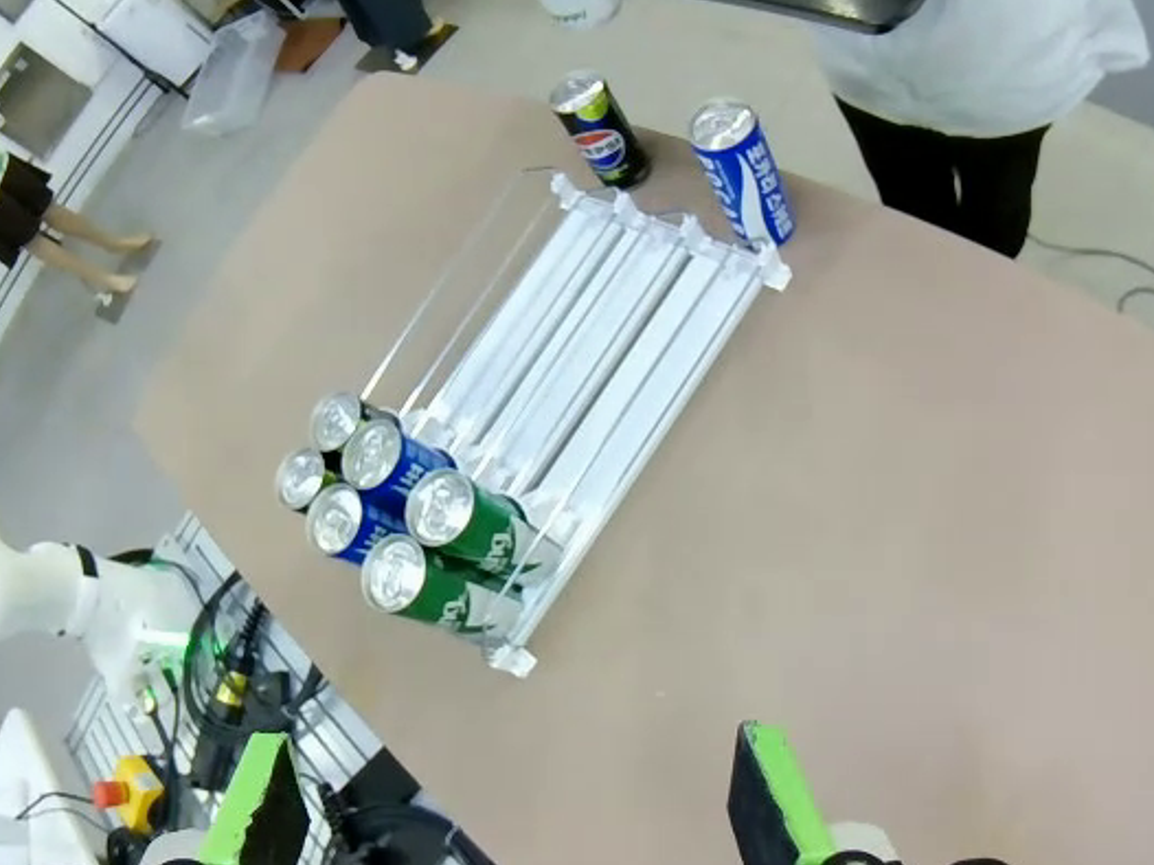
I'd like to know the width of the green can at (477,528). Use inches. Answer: 1.9
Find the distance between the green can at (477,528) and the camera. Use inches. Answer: 20.0
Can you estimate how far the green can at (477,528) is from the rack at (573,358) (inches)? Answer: 8.5
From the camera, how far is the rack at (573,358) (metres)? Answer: 0.662
